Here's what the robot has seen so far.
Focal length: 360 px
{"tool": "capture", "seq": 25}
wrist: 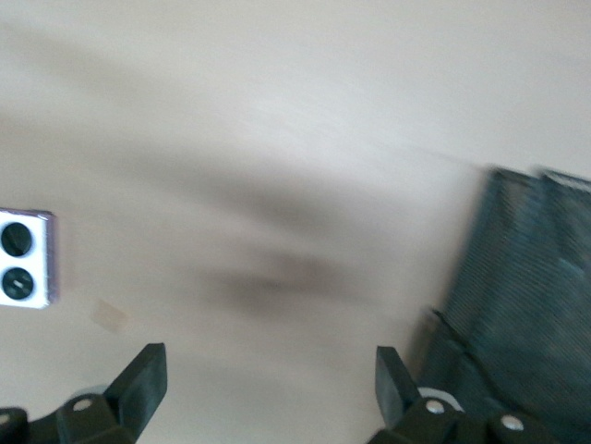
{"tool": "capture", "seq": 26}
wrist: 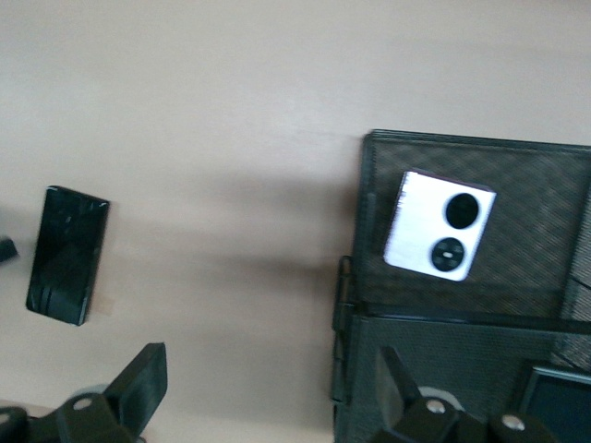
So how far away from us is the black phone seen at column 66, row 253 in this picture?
16.2 in

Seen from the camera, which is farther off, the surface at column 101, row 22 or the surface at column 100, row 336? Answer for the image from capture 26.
The surface at column 100, row 336

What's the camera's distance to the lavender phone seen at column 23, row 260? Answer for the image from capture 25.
12.3 in

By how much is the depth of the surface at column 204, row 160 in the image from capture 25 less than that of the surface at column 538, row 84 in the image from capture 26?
2.1 in

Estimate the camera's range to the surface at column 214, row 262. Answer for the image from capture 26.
16.3 in

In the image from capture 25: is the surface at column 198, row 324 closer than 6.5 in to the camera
Nope

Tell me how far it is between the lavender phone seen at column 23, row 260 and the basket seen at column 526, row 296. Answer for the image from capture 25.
15.4 in

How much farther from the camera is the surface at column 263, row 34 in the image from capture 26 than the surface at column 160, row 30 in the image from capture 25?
3.1 in

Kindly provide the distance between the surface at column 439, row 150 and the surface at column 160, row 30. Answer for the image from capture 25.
9.9 in

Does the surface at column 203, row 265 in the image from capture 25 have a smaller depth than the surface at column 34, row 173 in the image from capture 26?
Yep

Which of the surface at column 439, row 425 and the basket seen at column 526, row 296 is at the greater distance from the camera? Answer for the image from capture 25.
The basket seen at column 526, row 296

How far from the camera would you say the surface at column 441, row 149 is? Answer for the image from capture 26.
14.7 in

